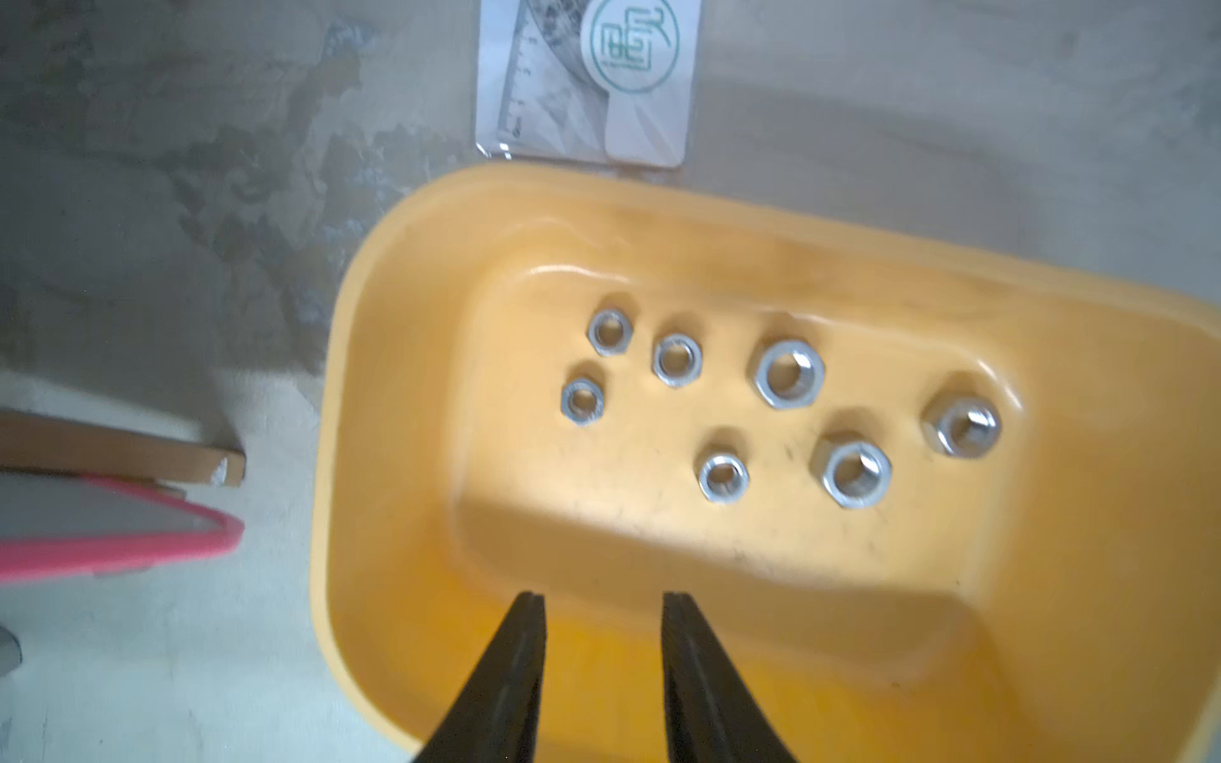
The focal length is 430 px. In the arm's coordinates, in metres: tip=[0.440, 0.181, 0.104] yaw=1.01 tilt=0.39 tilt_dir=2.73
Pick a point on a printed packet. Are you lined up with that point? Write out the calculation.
Printed packet: pixel (587, 78)
Going straight down, the gripper lands at: (618, 489)
Offset right in the image ≈ -0.013 m
Offset up in the image ≈ 0.147 m
Image right, in the arm's axes = (cos(yaw), sin(yaw)) = (cos(1.01), sin(1.01)) = (0.532, 0.847)
Image up, in the arm's axes = (-sin(yaw), cos(yaw)) = (-0.847, 0.532)
Move = offset right × image right + offset up × image up = -0.013 × (0.532, 0.847) + 0.147 × (-0.847, 0.532) = (-0.131, 0.067) m
Target = tip + move = (0.440, 0.181) + (-0.131, 0.067) = (0.309, 0.248) m
Length of the move = √((-0.131)² + 0.067²) = 0.147 m
Lined up (within 0.02 m)? 0.147 ≥ 0.02, so no
